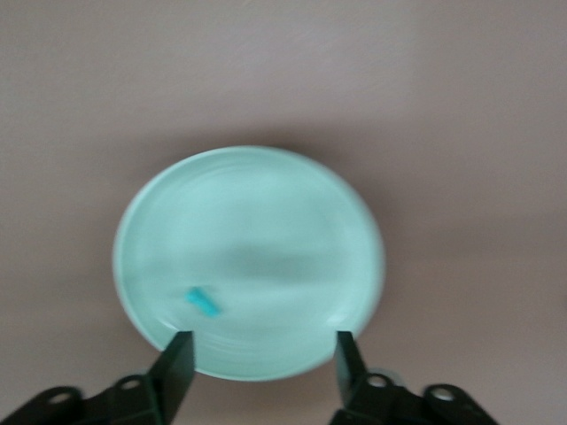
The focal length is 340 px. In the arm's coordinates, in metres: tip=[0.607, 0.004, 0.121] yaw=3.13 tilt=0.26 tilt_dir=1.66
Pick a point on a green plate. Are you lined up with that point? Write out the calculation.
Green plate: at (246, 247)
Spot straight below the gripper: (269, 243)
Offset right in the image ≈ -0.018 m
Offset up in the image ≈ -0.004 m
Image right, in the arm's axes = (cos(yaw), sin(yaw)) = (cos(3.13), sin(3.13)) = (-1.000, 0.012)
Image up, in the arm's axes = (-sin(yaw), cos(yaw)) = (-0.012, -1.000)
Move = offset right × image right + offset up × image up = -0.018 × (-1.000, 0.012) + (-0.004) × (-0.012, -1.000) = (0.018, 0.004) m
New position = tip + move = (0.607, 0.004) + (0.018, 0.004) = (0.625, 0.008) m
Length of the move = √(0.018² + 0.004²) = 0.018 m
Lined up (within 0.02 m)? 0.018 < 0.02, so yes
